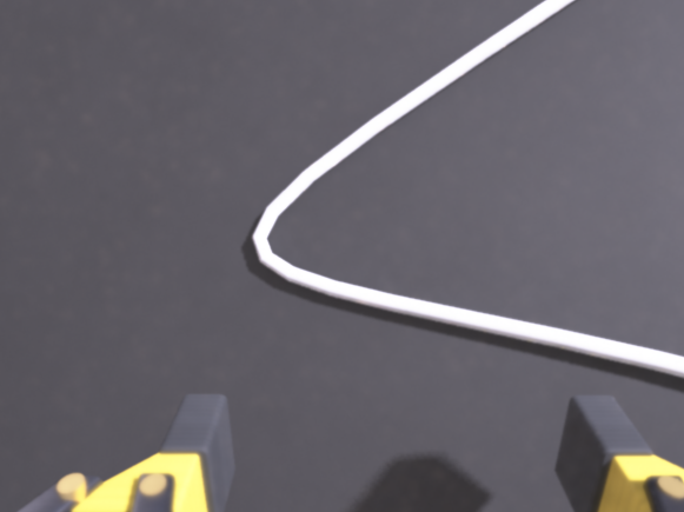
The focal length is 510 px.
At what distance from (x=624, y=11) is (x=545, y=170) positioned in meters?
0.056

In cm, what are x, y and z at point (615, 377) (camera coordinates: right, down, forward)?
(7.7, 3.4, 14.4)

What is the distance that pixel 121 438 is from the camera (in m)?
0.199

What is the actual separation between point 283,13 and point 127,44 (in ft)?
0.261

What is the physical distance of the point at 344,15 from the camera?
19.6cm

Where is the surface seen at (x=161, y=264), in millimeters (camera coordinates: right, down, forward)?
(-73, 3, 207)

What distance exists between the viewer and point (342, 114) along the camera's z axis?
189 mm

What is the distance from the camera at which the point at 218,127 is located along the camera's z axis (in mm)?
208

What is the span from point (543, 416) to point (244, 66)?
0.169m

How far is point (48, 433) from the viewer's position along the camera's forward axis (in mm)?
212

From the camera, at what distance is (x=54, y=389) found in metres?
0.215

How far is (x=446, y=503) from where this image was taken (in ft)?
0.505

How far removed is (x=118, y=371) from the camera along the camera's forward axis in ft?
0.674

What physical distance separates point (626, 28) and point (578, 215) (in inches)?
2.41

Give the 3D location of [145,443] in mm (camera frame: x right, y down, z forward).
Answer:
(-75, 71, 195)

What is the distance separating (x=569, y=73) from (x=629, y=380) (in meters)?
0.095

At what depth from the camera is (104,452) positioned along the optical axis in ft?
0.660

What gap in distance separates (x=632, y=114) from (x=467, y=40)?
0.194 ft
